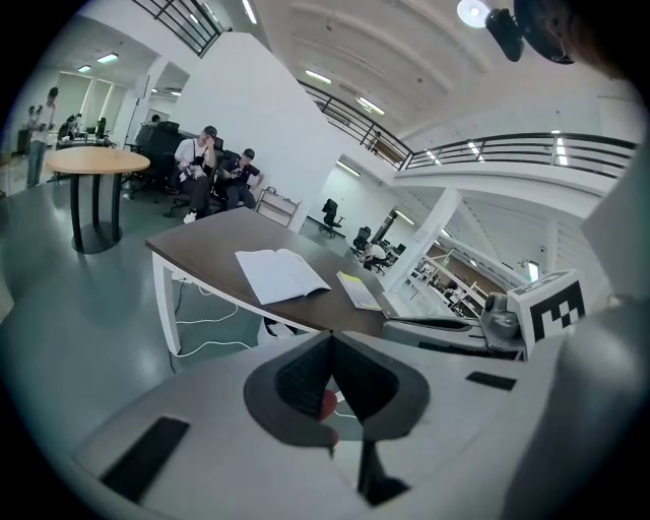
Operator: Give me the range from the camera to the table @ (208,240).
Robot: About 0.52m.
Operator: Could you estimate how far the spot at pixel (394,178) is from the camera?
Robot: Estimated at 4.15m.
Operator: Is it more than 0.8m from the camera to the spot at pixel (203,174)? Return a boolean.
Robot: true
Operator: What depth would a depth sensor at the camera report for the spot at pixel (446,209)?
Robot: About 2.15m from the camera.
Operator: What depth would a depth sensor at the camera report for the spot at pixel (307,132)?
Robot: Roughly 2.34m from the viewpoint.
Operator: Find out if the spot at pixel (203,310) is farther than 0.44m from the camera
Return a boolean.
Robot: true
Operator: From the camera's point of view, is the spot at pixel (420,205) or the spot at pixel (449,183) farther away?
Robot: The spot at pixel (420,205).
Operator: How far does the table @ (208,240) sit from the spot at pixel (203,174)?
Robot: Roughly 1.84m.
